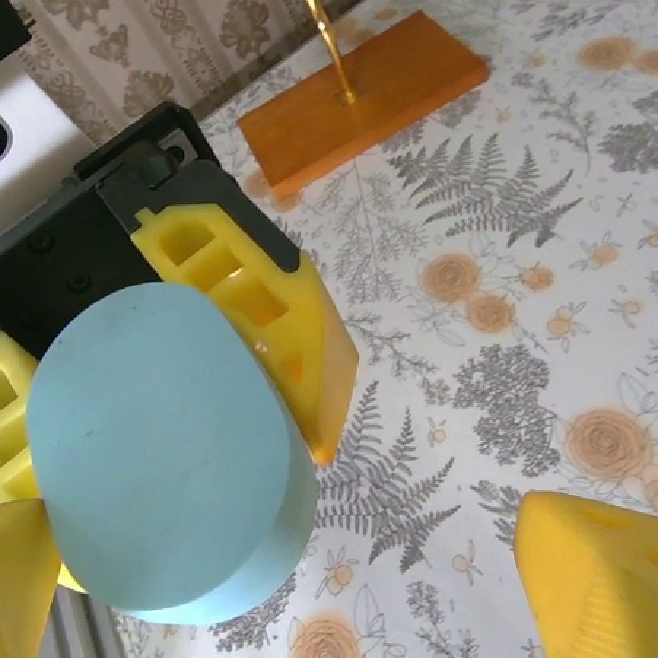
> Is the case small enough across to fit a 10 cm opening?
1) No
2) Yes
2)
